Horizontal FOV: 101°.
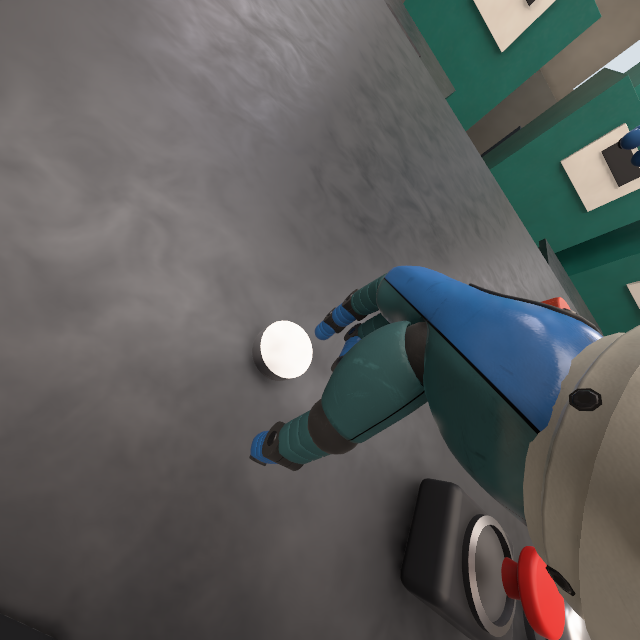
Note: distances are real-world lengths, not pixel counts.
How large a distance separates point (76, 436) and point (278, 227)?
0.790ft

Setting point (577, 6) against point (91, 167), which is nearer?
point (91, 167)

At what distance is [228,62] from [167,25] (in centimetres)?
6.6

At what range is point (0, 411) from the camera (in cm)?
14.0

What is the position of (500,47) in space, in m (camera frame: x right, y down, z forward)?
(1.462, -2.206, 2.128)

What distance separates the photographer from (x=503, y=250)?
79.0cm

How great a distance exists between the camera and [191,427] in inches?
7.39

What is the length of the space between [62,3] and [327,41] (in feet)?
1.510

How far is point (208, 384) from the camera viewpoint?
7.98 inches

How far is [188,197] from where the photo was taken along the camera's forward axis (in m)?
0.240

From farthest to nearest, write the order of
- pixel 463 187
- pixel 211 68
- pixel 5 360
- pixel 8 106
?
pixel 463 187 > pixel 211 68 > pixel 8 106 > pixel 5 360

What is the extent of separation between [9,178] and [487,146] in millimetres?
4868

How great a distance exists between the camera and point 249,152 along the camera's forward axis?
0.302 metres

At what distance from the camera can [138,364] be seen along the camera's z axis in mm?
181

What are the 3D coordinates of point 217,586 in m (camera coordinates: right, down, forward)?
(-0.066, 0.172, 0.170)

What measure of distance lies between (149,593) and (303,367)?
165 millimetres

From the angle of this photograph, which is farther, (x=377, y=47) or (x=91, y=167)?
(x=377, y=47)

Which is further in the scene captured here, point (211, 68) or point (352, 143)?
point (352, 143)

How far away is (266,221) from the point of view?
0.937 feet

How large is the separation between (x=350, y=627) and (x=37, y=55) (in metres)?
0.510

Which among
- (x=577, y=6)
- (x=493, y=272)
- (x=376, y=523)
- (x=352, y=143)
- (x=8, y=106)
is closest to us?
(x=8, y=106)

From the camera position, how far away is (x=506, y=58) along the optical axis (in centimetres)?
216.9

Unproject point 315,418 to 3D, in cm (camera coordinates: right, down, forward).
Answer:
(-0.2, 3.8, 10.1)
